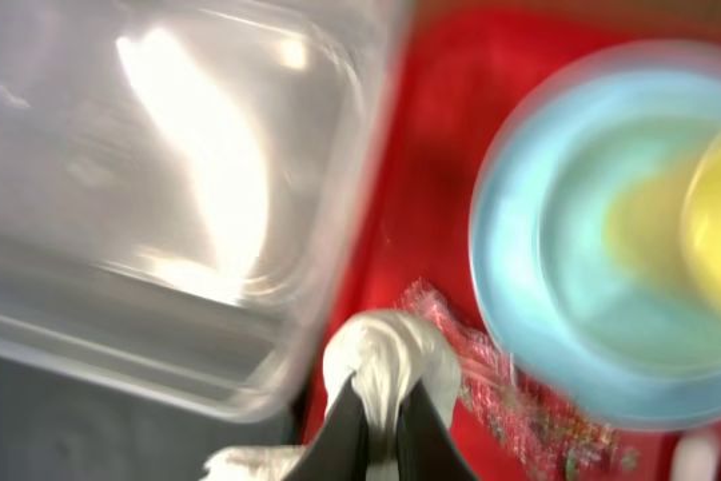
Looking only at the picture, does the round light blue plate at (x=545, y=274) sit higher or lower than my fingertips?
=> Higher
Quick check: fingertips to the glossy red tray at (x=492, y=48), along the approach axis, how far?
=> 18.4 centimetres
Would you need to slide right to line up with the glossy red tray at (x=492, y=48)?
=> Yes
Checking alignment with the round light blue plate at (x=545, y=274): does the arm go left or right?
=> Right
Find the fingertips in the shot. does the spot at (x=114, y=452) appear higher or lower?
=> Lower
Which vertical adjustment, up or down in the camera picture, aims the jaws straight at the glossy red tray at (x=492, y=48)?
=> Up
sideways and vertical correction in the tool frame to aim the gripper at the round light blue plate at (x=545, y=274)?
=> Right: 8.5 centimetres / down: 4.5 centimetres
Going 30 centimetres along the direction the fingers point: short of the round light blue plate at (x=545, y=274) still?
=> No
